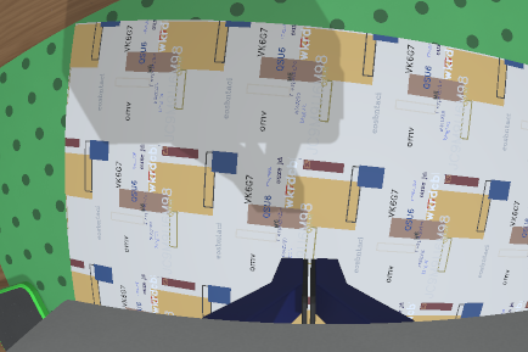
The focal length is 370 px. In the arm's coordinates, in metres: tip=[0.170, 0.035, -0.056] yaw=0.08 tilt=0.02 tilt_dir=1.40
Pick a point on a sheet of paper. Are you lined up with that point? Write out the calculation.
Sheet of paper: at (305, 166)
Spot straight below the gripper: (309, 245)
Offset right in the picture ≈ -0.003 m
Offset up in the picture ≈ 0.042 m
Picture right, in the arm's axes = (cos(yaw), sin(yaw)) = (cos(0.08), sin(0.08)) = (0.997, 0.080)
Picture up, in the arm's axes = (-sin(yaw), cos(yaw)) = (-0.080, 0.997)
Move = offset right × picture right + offset up × picture up = -0.003 × (0.997, 0.080) + 0.042 × (-0.080, 0.997) = (-0.006, 0.042) m
Target = tip + move = (0.170, 0.035) + (-0.006, 0.042) = (0.164, 0.077) m
Distance to move = √((-0.006)² + 0.042²) = 0.042 m
Lined up (within 0.02 m)? 0.042 ≥ 0.02, so no
